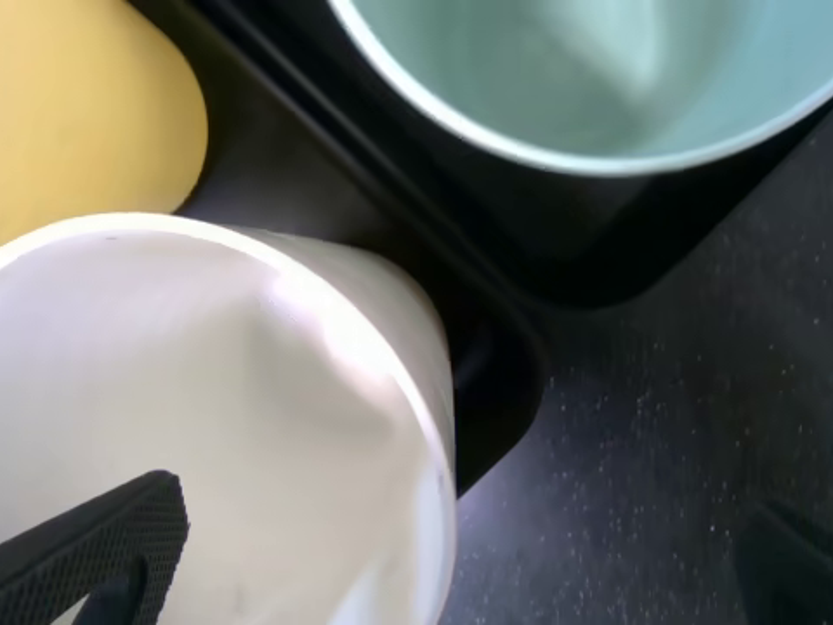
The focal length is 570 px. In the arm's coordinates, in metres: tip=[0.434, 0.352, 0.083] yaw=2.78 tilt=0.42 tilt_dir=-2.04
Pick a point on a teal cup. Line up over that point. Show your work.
Teal cup: at (603, 70)
Going straight down, the gripper lands at: (470, 373)
Error right in the image ≈ 0.036 m
Error up in the image ≈ 0.083 m
Image right, in the arm's axes = (cos(yaw), sin(yaw)) = (cos(2.78), sin(2.78)) = (-0.935, 0.354)
Image up, in the arm's axes = (-sin(yaw), cos(yaw)) = (-0.354, -0.935)
Move = error right × image right + error up × image up = 0.036 × (-0.935, 0.354) + 0.083 × (-0.354, -0.935) = (-0.063, -0.065) m
Goal = tip + move = (0.434, 0.352) + (-0.063, -0.065) = (0.371, 0.287) m
Distance to move = √((-0.063)² + (-0.065)²) = 0.091 m
Already lined up (within 0.02 m)? 0.091 ≥ 0.02, so no
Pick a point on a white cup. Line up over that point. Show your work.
White cup: at (184, 400)
Going straight down, the gripper lands at: (470, 373)
Error right in the image ≈ -0.073 m
Error up in the image ≈ 0.001 m
Image right, in the arm's axes = (cos(yaw), sin(yaw)) = (cos(2.78), sin(2.78)) = (-0.935, 0.354)
Image up, in the arm's axes = (-sin(yaw), cos(yaw)) = (-0.354, -0.935)
Move = error right × image right + error up × image up = -0.073 × (-0.935, 0.354) + 0.001 × (-0.354, -0.935) = (0.068, -0.027) m
Goal = tip + move = (0.434, 0.352) + (0.068, -0.027) = (0.502, 0.325) m
Distance to move = √(0.068² + (-0.027)²) = 0.073 m
Already lined up (within 0.02 m)? 0.073 ≥ 0.02, so no
